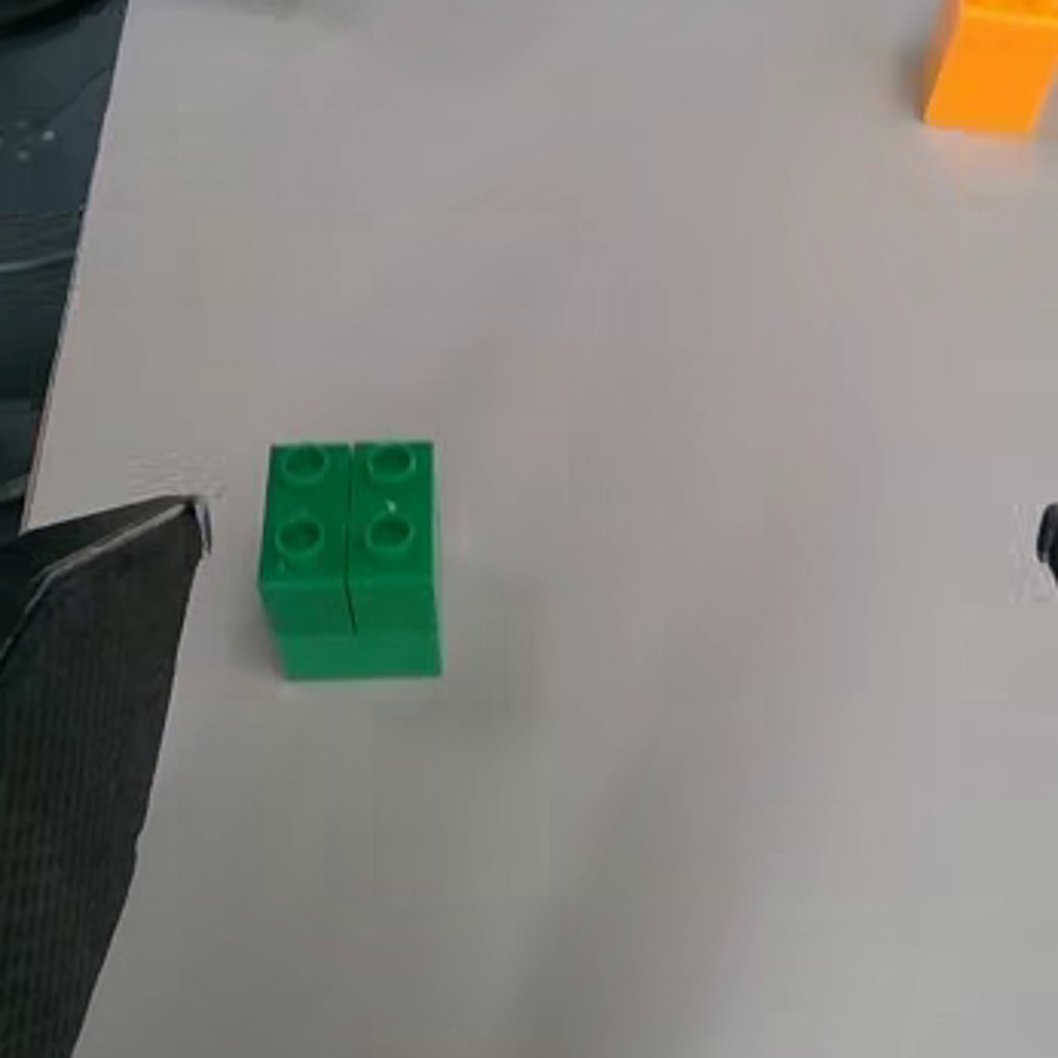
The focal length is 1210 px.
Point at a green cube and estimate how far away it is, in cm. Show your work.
Position in the image: (395, 515)
Endpoints: (389, 445), (393, 628)
Apparent size = sqrt((393 - 389)**2 + (628 - 445)**2) = 183 px
True size ~ 3.3 cm
Distance = focal length * true size / apparent size = 1210 * 3.3 / 183 = 21.8 cm
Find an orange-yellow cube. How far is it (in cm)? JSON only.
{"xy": [1007, 25], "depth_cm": 31.1}
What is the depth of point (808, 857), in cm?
21.6
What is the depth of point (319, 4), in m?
0.376
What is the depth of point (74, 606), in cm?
7.6
